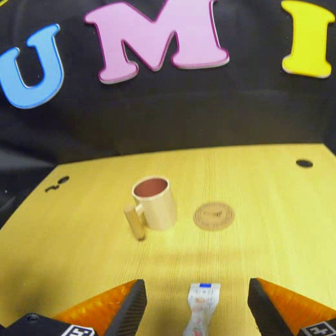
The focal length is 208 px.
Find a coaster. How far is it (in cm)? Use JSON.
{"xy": [213, 215], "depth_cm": 44.7}
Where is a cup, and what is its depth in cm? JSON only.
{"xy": [155, 204], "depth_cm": 39.8}
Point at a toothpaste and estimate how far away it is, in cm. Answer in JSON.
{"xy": [199, 323], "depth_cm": 25.0}
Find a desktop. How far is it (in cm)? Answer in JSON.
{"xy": [322, 244], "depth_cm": 32.0}
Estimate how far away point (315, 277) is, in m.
0.271
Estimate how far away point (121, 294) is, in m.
0.118
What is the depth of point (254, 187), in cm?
50.2
